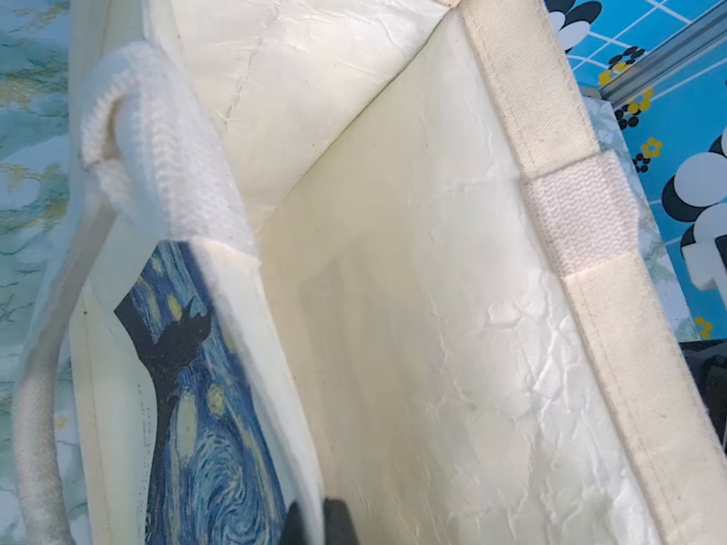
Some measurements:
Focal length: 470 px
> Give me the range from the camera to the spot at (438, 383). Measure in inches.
Approx. 9.1in
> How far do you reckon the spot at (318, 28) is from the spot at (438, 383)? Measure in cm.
Approx. 15.9cm
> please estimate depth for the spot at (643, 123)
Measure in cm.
Approx. 86.6cm
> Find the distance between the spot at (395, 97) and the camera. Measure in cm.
Approx. 22.7cm
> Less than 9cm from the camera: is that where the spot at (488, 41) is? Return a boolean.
False
